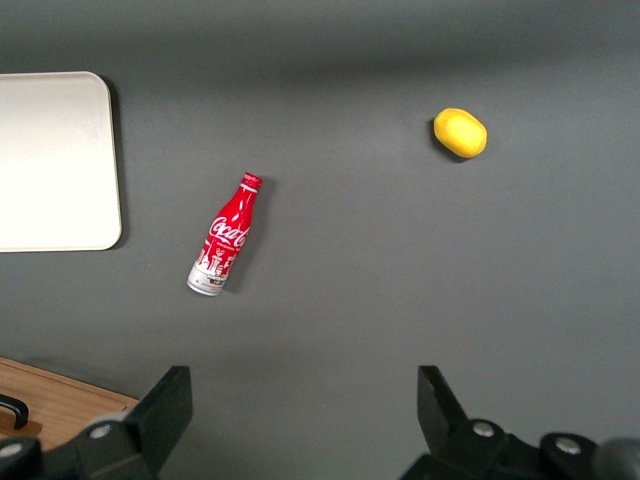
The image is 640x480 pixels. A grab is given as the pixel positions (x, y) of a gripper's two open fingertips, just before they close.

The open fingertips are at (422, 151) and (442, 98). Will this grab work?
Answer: No

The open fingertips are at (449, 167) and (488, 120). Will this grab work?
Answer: Yes

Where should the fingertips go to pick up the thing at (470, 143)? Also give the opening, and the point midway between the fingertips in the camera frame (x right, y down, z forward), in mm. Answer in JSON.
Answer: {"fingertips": [[440, 153], [475, 114]], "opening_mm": 74, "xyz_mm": [194, -155, 558]}

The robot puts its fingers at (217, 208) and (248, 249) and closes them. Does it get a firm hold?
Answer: Yes

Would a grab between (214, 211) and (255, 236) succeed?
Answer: Yes

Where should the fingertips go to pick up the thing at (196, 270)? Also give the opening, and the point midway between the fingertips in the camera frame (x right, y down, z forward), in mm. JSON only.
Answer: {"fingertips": [[208, 223], [251, 245]], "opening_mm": 71, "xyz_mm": [-141, -9, 574]}

